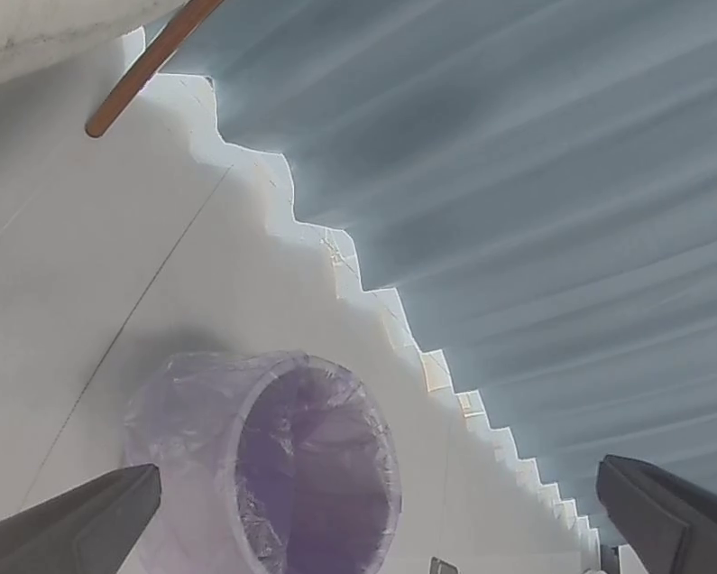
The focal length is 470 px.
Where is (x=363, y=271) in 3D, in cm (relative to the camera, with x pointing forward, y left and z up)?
(97.2, -0.9, 3.3)

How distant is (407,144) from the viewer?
71.7 centimetres

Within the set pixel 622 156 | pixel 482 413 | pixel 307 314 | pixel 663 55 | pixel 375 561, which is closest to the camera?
pixel 375 561

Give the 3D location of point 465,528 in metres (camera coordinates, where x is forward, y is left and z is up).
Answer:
(1.068, -0.256, -0.591)

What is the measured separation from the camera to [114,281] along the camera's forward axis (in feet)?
1.85

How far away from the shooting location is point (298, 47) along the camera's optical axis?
2.109 ft

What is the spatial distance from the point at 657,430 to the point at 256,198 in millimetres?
1235

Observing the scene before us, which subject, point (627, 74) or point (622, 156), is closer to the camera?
point (627, 74)

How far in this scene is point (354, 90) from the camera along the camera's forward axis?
697 mm

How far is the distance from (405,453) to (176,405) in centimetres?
69.1

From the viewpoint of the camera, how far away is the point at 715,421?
110.8cm

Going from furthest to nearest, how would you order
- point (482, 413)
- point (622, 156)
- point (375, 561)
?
point (482, 413) > point (622, 156) > point (375, 561)

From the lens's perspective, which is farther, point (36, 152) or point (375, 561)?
point (36, 152)

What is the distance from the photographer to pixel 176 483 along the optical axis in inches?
13.93

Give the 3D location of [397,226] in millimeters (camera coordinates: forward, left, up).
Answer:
(923, -77, 119)

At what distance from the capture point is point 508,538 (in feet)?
4.04

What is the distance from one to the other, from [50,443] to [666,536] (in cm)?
55.1

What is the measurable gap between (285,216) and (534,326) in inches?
23.39

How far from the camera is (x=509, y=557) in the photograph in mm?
1202

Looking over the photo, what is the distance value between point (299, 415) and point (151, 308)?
260 millimetres

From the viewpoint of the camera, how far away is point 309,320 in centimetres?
85.3

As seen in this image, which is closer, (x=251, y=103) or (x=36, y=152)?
(x=36, y=152)

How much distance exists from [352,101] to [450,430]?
2.700ft
